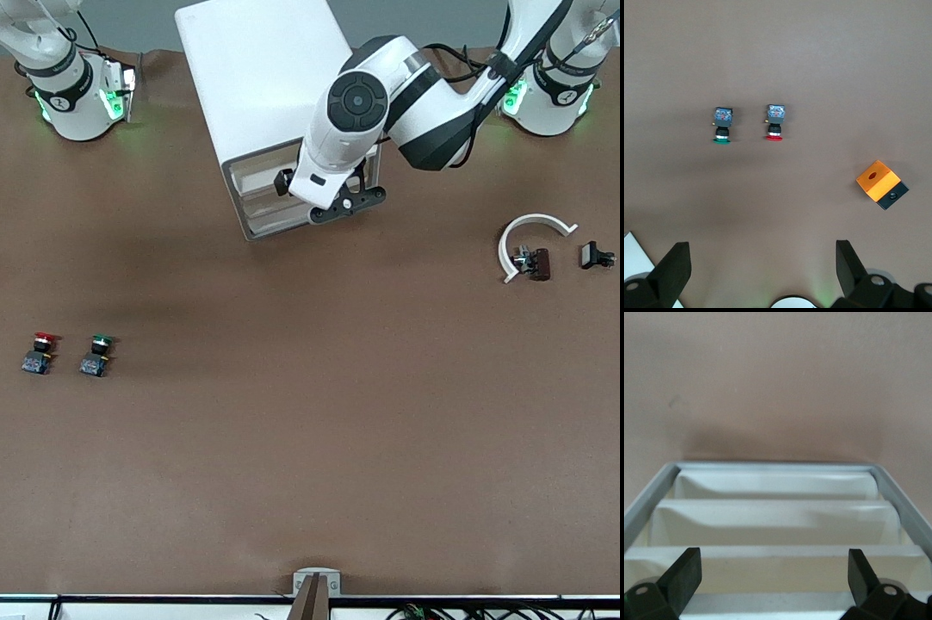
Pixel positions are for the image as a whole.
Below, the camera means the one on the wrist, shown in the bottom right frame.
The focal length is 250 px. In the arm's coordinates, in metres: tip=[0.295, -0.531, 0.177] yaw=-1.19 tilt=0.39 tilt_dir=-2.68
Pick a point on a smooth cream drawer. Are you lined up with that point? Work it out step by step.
Smooth cream drawer: at (776, 520)
Where the gripper would land: (775, 563)
Error right in the picture ~ -0.003 m
Error up in the picture ~ -0.043 m (measured parallel to the ground, though from here the point appears above the landing spot)
Picture right, in the arm's axes = (cos(yaw), sin(yaw)) = (cos(-1.19), sin(-1.19)) = (0.372, -0.928)
Picture up, in the arm's axes = (-sin(yaw), cos(yaw)) = (0.928, 0.372)
Move = error right * picture right + error up * picture up = -0.003 * (0.372, -0.928) + (-0.043) * (0.928, 0.372) = (-0.041, -0.013) m
Target = tip + move = (0.295, -0.531) + (-0.041, -0.013) = (0.254, -0.544) m
Distance to move = sqrt((-0.041)**2 + (-0.013)**2) = 0.043 m
Lined up (within 0.02 m)? 0.043 >= 0.02, so no
